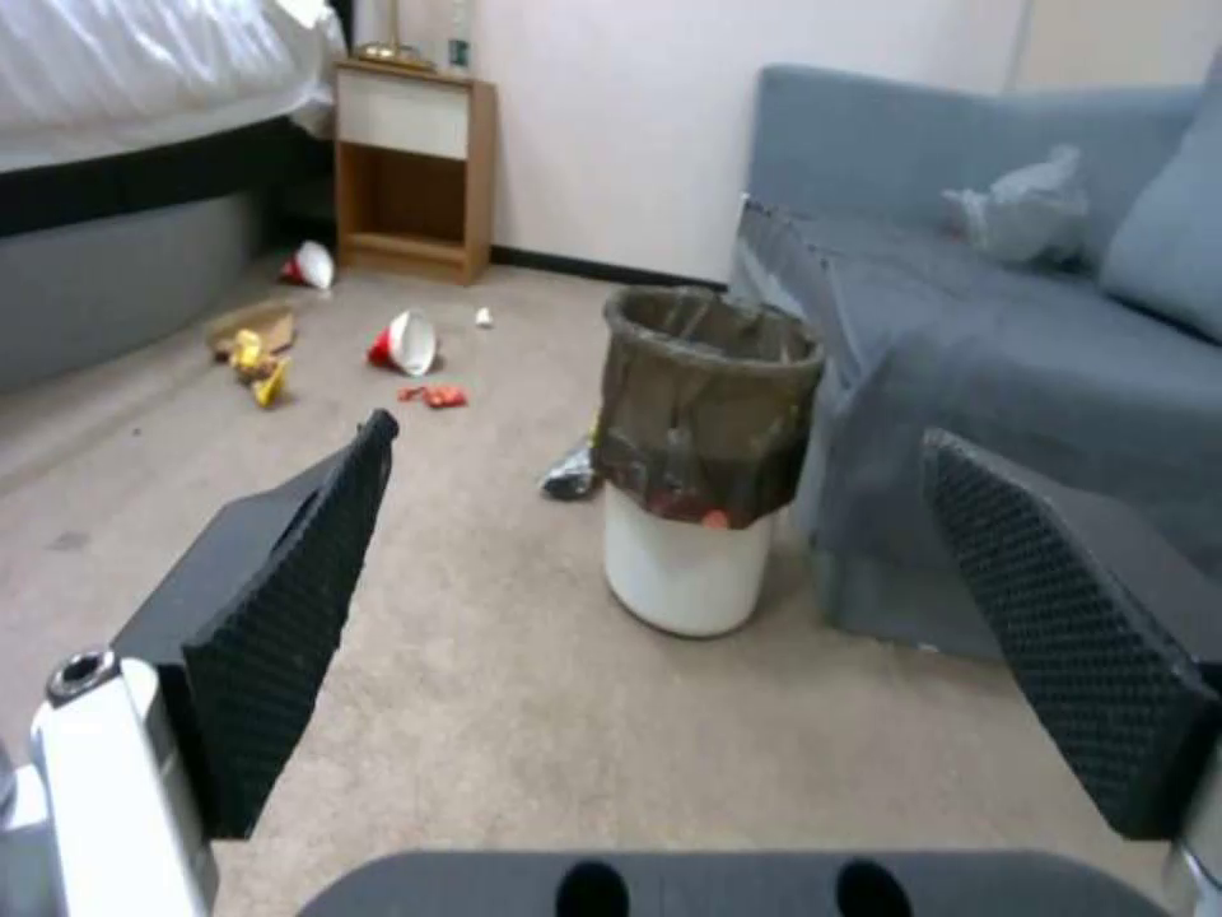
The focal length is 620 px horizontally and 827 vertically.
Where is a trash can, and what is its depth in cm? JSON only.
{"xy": [710, 380], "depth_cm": 58.7}
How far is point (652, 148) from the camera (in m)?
1.90
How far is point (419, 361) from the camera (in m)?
1.20
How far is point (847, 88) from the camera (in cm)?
169.7
